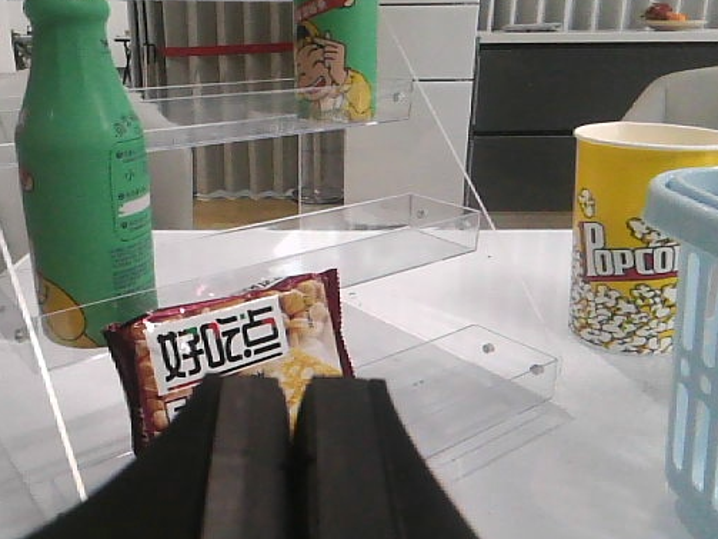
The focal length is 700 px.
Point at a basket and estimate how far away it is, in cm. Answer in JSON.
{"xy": [698, 205], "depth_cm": 32.3}
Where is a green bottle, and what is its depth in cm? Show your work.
Pixel: (80, 140)
Edges: (17, 156), (143, 140)
Span in pixels = √((143 − 17)² + (156 − 140)²) = 127 px
True span ≈ 6.3 cm
Distance from the camera = focal length × true span ÷ span in pixels = 700 × 6.3 ÷ 127 = 34.7 cm
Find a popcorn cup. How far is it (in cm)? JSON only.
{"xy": [625, 262], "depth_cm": 56.0}
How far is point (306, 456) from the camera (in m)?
0.09
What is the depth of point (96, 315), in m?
0.37
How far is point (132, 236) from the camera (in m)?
0.37
